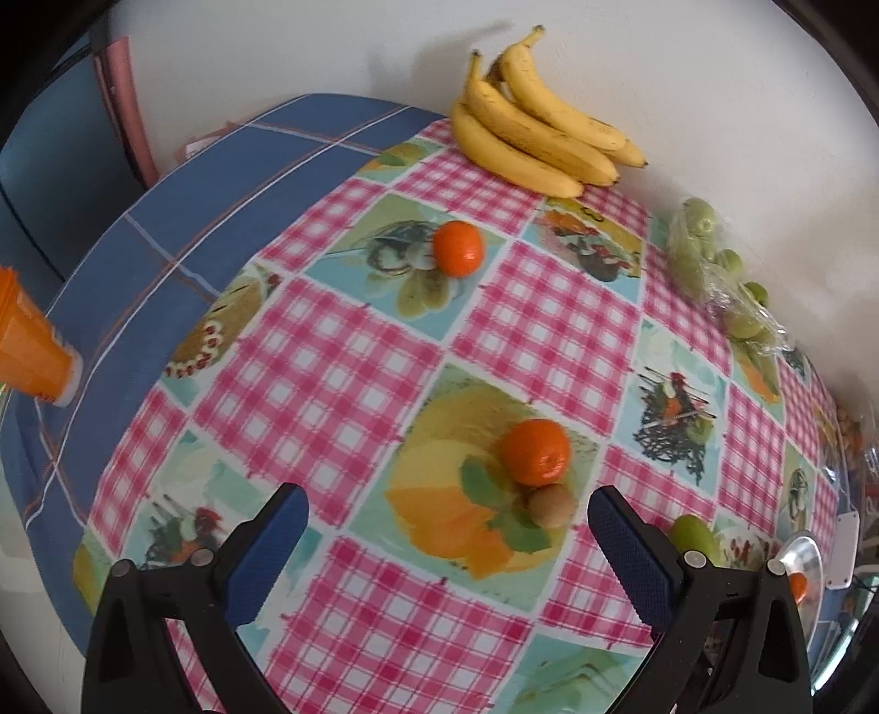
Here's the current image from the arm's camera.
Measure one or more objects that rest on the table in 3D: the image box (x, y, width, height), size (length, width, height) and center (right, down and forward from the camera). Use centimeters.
small brown ball: [527, 483, 50, 45]; [2.6, 2.3, 2.1]; [6.0, 8.1, 16.5] cm

